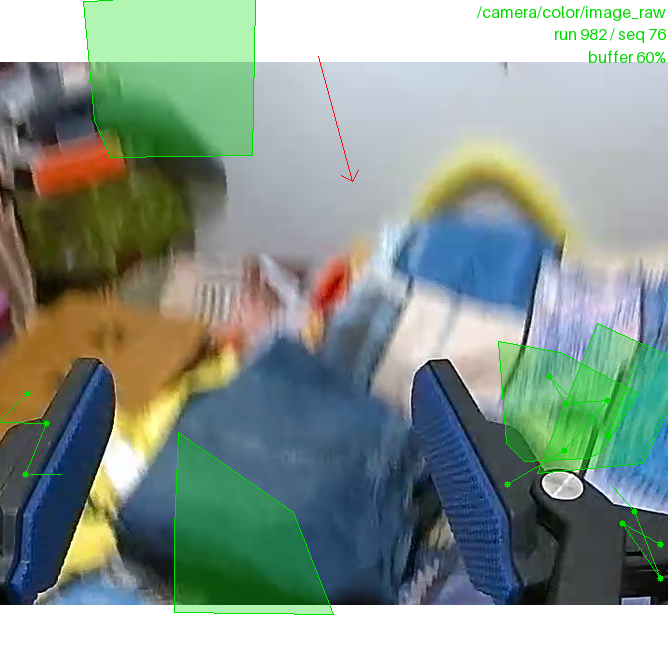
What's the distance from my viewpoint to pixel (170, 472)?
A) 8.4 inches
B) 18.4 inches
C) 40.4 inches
B)
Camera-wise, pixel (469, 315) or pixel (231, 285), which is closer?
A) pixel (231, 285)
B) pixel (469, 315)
B)
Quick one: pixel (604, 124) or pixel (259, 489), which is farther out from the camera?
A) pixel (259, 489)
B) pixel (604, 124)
B)
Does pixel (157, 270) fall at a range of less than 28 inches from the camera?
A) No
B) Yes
A)
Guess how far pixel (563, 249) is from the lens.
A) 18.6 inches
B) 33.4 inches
B)
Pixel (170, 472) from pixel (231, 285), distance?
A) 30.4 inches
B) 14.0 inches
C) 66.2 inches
A)
